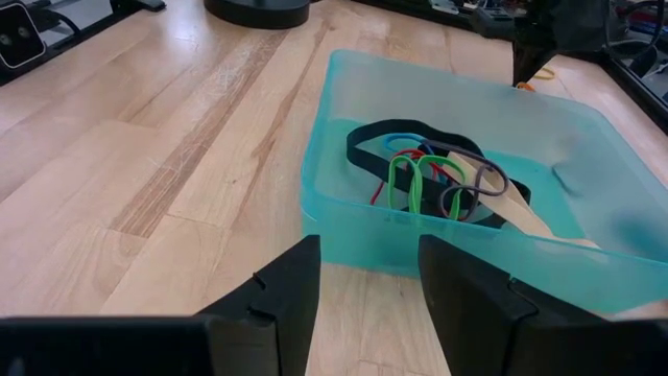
the depth at the surface at (430, 238)?
A: 25.0 cm
B: 15.9 cm
C: 10.1 cm
D: 6.5 cm
C
Along the viewing direction, how far away is the surface at (488, 120)?
A: 63.0 cm
B: 120.0 cm
C: 33.1 cm
D: 228.4 cm
C
the surface at (571, 224) vs the surface at (371, 288), which is further away
A: the surface at (571, 224)
B: the surface at (371, 288)
A
At what distance from the camera does the surface at (616, 207) appear?
A: 44.3 cm
B: 26.7 cm
B
the depth at the surface at (651, 300)?
A: 50.9 cm
B: 33.0 cm
C: 21.3 cm
D: 13.8 cm
C
depth of the surface at (37, 241)
A: 7.5 cm
B: 12.2 cm
C: 19.8 cm
C
